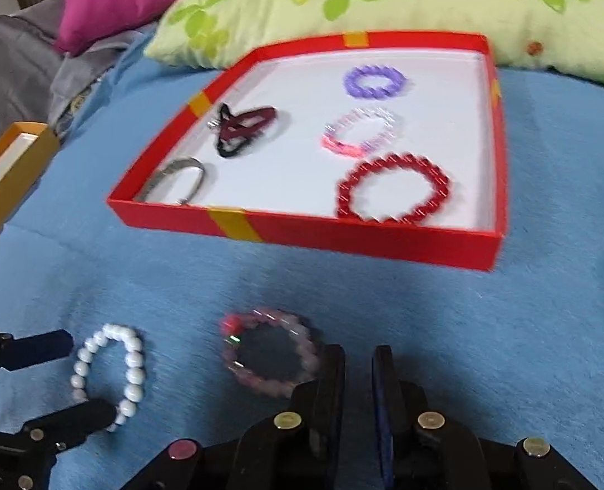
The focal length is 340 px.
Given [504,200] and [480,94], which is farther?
[480,94]

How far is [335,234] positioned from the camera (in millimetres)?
165

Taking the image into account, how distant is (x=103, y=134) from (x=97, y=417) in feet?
1.412

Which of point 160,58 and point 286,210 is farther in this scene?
point 160,58

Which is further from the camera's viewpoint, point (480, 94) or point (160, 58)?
point (160, 58)

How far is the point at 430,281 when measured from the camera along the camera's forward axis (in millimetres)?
153

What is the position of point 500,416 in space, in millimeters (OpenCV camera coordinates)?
(76, 68, 105)

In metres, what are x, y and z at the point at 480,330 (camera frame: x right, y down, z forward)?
(0.077, 0.037, 0.131)

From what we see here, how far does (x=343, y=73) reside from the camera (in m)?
0.306

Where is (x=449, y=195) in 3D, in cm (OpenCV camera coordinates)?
(8.2, -2.9, 17.9)

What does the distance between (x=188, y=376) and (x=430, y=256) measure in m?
0.133

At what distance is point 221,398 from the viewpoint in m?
0.146

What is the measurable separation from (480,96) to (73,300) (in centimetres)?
35.8

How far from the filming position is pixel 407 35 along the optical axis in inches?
11.59

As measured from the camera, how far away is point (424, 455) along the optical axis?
0.067 m

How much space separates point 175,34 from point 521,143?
462 mm

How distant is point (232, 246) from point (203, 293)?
34 mm

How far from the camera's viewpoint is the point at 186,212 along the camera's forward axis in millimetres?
198

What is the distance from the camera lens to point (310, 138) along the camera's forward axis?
24.5 cm

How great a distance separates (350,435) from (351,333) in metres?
0.046

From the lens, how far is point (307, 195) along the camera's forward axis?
0.208 meters

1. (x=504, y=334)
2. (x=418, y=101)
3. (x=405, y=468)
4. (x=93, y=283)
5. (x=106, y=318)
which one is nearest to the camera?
(x=405, y=468)

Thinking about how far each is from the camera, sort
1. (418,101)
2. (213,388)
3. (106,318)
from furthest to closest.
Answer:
(418,101), (106,318), (213,388)
